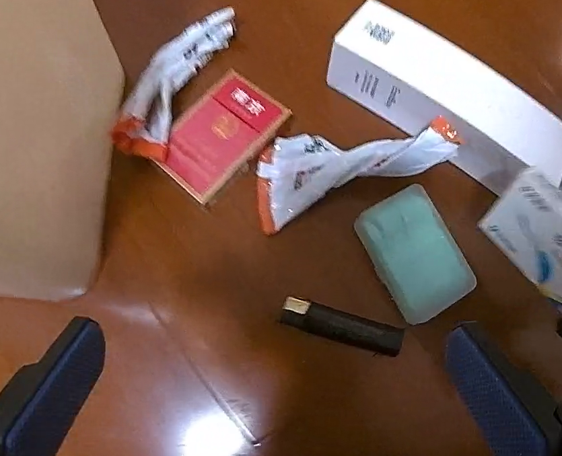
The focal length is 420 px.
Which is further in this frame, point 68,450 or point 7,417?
point 68,450

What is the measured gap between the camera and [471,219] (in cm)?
28.4

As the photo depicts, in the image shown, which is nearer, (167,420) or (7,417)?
(7,417)

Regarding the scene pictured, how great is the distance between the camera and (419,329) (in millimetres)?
263

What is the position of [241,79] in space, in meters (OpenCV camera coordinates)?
(-0.029, -0.111, 0.296)

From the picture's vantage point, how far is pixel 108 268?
0.267m

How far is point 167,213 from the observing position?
27.8cm

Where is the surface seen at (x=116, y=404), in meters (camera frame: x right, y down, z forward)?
(-0.108, 0.119, 0.244)

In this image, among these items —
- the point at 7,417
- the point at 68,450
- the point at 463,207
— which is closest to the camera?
the point at 7,417

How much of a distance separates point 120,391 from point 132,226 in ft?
0.374

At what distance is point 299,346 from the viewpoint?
0.259 meters

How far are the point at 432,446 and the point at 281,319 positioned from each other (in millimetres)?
140

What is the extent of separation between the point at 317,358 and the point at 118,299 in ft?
0.449

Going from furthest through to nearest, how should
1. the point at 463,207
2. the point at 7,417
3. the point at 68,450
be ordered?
the point at 463,207 > the point at 68,450 > the point at 7,417

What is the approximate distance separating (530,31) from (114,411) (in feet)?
1.556

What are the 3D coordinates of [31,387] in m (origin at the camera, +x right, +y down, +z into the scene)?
(-0.053, 0.035, 0.073)

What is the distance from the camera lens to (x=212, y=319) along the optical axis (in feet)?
0.859

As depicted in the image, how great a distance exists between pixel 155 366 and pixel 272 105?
197mm

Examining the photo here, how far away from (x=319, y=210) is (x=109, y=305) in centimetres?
15.8

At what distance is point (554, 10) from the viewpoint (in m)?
0.325

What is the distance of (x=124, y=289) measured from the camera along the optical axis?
26.5cm

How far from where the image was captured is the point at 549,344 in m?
0.265
